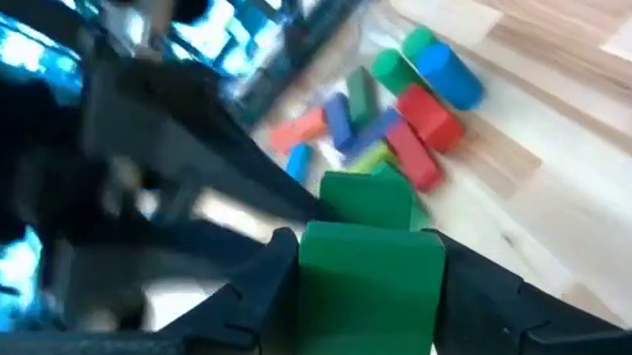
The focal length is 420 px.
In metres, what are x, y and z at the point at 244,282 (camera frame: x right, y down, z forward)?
(-0.013, 0.019, 0.074)

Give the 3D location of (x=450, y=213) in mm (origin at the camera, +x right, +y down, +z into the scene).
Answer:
(103, 28, 317)

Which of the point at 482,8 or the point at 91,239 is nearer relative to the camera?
the point at 91,239

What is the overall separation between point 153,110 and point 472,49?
31.5cm

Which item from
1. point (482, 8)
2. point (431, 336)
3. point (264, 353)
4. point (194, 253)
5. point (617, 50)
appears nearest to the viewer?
point (264, 353)

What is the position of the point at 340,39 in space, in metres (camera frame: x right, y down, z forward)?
(0.030, -0.172, 0.518)

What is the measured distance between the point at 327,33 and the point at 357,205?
17.96 inches

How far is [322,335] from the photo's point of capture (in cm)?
9.0

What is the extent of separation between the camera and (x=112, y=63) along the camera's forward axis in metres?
0.131

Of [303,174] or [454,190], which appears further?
[303,174]

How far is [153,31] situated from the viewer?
0.153m

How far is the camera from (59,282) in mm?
147

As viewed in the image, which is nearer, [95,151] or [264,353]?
[264,353]

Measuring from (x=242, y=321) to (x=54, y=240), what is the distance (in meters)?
0.117

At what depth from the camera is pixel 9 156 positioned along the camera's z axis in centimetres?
14.0

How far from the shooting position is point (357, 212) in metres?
0.132

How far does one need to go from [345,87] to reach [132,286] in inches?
14.20

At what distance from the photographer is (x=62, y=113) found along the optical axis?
14.4 cm

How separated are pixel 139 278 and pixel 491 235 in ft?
0.763

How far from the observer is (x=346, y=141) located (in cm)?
40.4

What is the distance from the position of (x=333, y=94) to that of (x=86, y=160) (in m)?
0.344

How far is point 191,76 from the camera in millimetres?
159

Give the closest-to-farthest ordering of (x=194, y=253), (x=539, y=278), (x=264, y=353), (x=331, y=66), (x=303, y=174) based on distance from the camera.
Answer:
(x=264, y=353) < (x=194, y=253) < (x=539, y=278) < (x=303, y=174) < (x=331, y=66)
